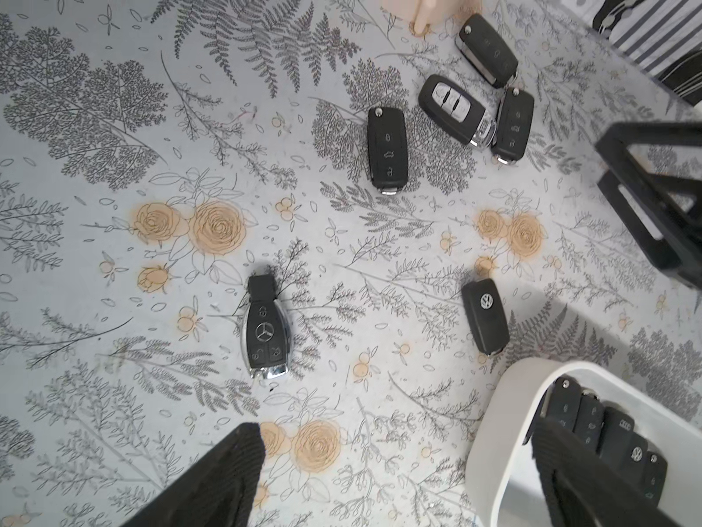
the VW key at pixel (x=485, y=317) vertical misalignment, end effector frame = 3 in down
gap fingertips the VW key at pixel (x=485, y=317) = 8 in
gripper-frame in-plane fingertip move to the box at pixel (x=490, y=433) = 3 in to the right, 6 in down
